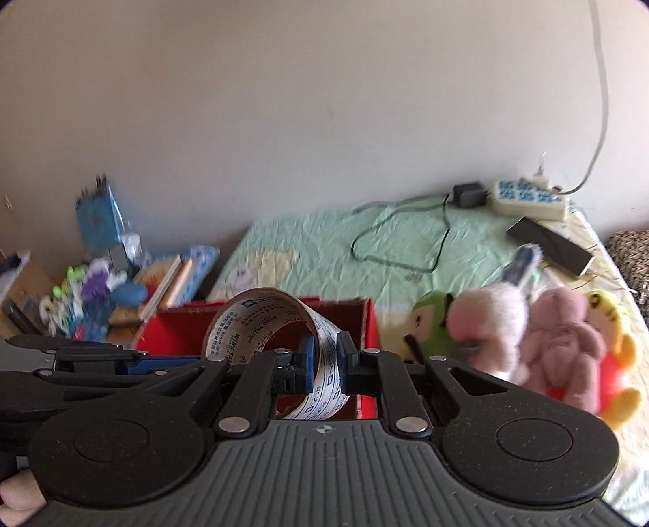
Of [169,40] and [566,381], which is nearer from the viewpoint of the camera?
[566,381]

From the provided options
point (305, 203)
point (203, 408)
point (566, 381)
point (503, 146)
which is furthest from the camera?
point (305, 203)

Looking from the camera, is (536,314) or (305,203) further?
(305,203)

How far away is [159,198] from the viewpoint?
2.412 ft

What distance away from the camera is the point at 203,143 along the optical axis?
0.619 meters

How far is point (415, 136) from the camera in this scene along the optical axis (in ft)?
1.755

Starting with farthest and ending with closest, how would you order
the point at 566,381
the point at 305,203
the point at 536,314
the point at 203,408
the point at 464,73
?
the point at 305,203
the point at 464,73
the point at 536,314
the point at 566,381
the point at 203,408

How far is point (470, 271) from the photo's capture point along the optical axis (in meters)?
0.448

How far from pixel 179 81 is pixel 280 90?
0.243 meters

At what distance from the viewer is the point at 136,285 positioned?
59.0 centimetres

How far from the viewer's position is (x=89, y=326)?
2.080 feet

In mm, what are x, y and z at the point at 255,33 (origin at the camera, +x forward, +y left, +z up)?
(444, 135, 438)

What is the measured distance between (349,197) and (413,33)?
374 millimetres

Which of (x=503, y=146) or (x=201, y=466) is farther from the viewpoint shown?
(x=503, y=146)

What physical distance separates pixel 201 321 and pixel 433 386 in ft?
1.116

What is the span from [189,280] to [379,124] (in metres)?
0.532

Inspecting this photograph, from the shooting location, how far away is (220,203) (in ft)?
2.358

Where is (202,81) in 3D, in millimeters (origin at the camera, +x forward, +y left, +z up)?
(519, 264, 386)

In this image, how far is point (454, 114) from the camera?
0.488m

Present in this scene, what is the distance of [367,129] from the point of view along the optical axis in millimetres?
546

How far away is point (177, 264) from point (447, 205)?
24.98 inches

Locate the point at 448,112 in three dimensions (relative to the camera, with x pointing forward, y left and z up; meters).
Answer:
(0.488, -0.229, 0.286)

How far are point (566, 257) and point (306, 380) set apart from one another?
1.670 feet
